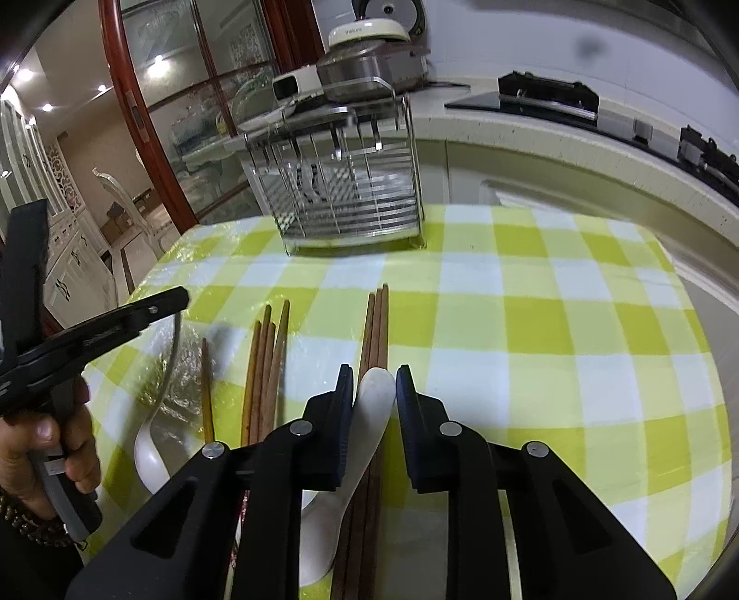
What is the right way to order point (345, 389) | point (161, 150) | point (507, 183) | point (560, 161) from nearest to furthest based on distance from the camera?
point (345, 389) → point (560, 161) → point (507, 183) → point (161, 150)

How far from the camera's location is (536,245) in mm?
258

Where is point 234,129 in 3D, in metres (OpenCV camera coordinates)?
(-0.547, -0.699, 0.883)

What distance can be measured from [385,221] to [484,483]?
0.24 m

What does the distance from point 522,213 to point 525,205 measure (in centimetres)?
10.7

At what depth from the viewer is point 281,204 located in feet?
0.87

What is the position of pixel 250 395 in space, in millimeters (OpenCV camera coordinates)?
(-93, 70, 197)

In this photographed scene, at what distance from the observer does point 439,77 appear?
726mm

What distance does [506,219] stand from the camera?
0.970 feet

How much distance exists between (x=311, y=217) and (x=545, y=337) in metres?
0.24

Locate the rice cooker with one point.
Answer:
[368,29]

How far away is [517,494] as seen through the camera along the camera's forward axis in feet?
0.19

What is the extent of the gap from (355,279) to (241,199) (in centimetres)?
104.8

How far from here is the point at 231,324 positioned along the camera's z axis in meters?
0.26

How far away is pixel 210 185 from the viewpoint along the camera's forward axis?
944 mm

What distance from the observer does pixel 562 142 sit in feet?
0.83

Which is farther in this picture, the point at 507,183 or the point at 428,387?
the point at 507,183

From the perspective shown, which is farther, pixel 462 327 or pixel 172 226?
pixel 172 226
